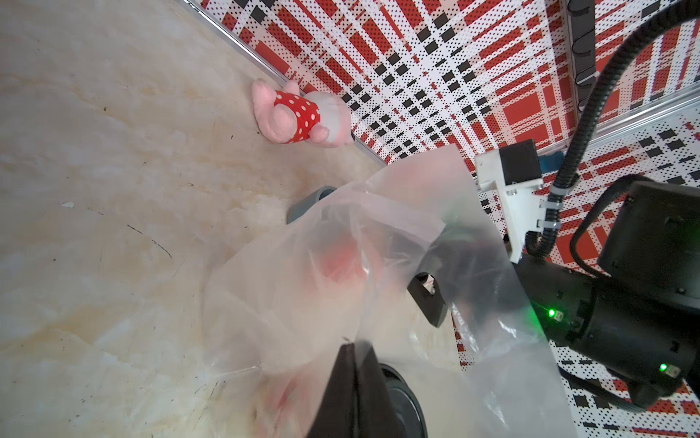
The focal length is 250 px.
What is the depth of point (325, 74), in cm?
53.1
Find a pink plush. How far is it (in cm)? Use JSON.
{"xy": [292, 117], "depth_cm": 34.8}
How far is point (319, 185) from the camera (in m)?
0.459
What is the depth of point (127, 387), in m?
0.202
